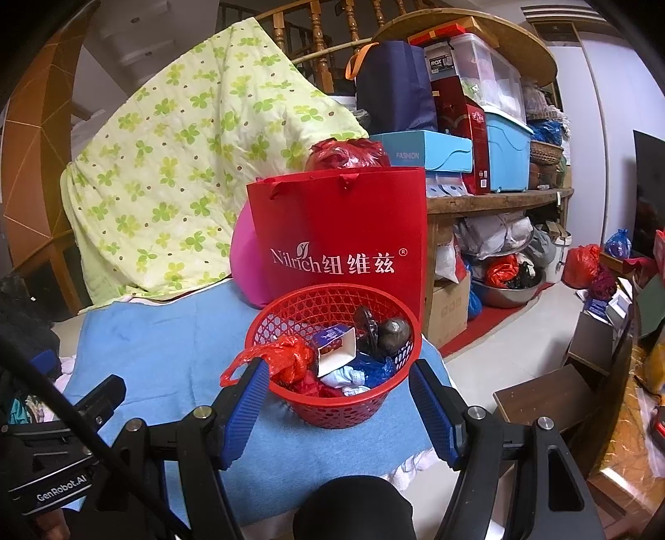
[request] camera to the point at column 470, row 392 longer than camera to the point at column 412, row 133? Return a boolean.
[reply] true
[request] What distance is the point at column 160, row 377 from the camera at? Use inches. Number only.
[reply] 17.7
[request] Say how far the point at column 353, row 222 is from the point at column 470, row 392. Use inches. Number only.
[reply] 31.8
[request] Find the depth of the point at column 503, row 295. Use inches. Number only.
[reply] 43.4
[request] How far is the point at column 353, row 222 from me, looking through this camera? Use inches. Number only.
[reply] 15.3
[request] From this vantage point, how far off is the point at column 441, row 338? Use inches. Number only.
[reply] 39.9
